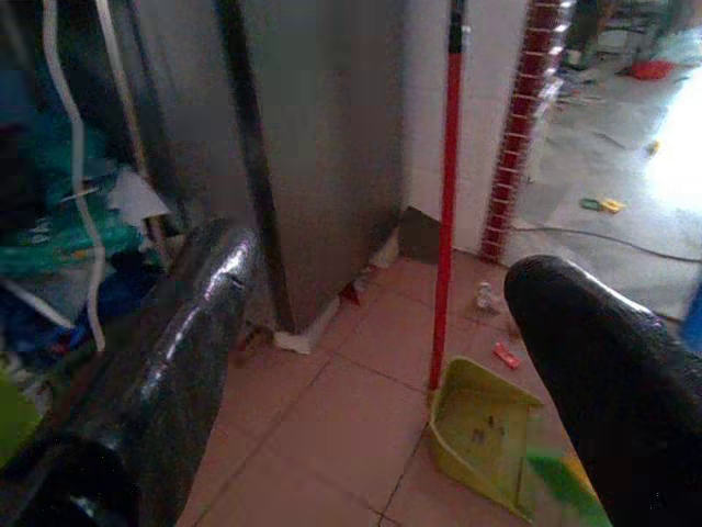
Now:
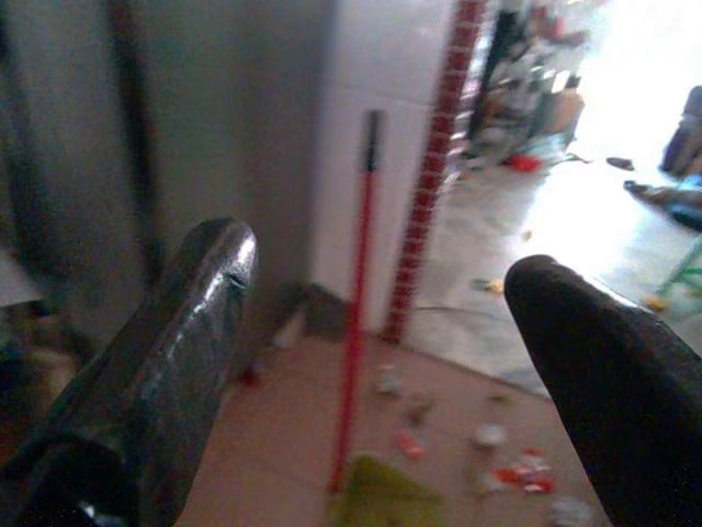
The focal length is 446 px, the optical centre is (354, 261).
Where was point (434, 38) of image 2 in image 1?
out of view
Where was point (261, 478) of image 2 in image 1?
[364, 379]
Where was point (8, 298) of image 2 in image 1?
[144, 211]
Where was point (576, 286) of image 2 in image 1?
on the gripper
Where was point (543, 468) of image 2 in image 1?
hidden
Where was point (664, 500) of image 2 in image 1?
on the gripper
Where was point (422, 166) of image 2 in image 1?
[518, 70]
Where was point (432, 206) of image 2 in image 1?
[530, 114]
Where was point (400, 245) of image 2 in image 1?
[496, 160]
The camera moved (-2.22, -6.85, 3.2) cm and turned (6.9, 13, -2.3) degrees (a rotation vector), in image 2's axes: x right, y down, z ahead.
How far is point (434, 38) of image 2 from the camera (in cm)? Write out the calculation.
In image 1: out of view, so can't triangulate
Depth ≈ 102.4 cm
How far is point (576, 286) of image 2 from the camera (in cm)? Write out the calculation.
In image 1: it moves with the camera, so can't triangulate
Depth ≈ 8.3 cm
